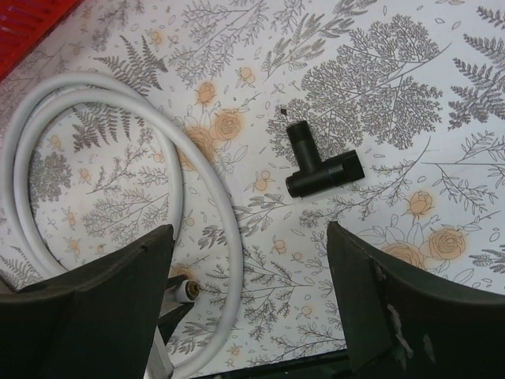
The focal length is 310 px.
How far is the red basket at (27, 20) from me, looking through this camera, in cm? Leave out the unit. 32.4
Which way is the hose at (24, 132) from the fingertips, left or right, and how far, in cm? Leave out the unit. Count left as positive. 28.9
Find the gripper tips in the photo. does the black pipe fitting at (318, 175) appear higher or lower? higher
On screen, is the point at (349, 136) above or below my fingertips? above
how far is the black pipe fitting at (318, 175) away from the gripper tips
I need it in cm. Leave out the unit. 12.6
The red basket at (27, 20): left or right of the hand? left
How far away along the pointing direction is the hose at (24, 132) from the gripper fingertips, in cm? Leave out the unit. 22.6
